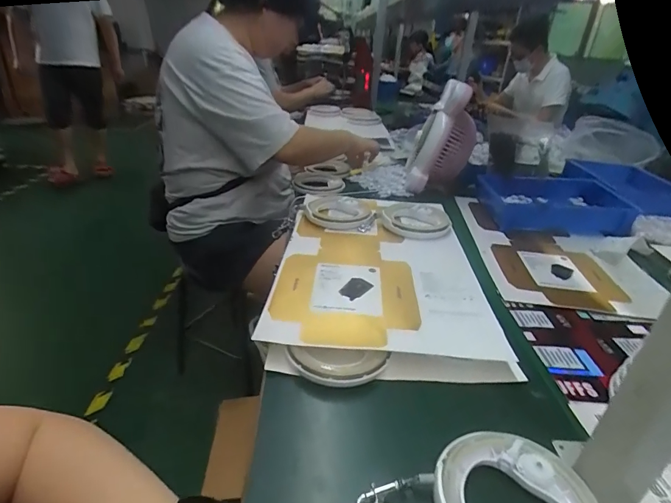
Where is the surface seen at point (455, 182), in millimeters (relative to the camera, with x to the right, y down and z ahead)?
(334, -193, 1114)

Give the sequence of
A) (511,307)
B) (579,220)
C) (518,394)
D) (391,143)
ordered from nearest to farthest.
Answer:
(518,394) → (511,307) → (579,220) → (391,143)

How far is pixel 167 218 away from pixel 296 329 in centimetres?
76.6

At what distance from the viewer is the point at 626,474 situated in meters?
0.322

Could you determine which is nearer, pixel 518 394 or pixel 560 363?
pixel 518 394

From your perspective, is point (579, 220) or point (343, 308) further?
point (579, 220)

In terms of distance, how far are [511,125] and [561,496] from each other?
3.208 ft

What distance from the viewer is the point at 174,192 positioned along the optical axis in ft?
3.537

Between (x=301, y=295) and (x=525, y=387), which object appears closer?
(x=525, y=387)

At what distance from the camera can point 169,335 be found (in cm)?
156.8

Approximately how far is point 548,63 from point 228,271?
191.7 centimetres

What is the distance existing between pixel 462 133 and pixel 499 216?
9.30 inches

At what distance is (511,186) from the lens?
101.4 cm

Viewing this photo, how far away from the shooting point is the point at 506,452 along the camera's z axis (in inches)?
14.40

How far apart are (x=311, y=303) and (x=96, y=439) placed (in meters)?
0.287

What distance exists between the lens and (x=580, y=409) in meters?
0.452

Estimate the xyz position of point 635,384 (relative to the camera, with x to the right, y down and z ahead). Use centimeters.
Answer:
(22.0, 9.8, 29.3)

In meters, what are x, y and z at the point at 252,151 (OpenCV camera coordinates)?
(-0.195, -0.235, 0.938)

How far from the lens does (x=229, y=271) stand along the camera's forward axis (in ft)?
3.760

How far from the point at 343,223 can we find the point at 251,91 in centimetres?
40.8

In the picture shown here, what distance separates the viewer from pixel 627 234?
2.763ft

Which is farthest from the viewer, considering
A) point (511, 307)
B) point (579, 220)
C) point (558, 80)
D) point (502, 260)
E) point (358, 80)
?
point (558, 80)

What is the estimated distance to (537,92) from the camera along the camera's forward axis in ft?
6.727
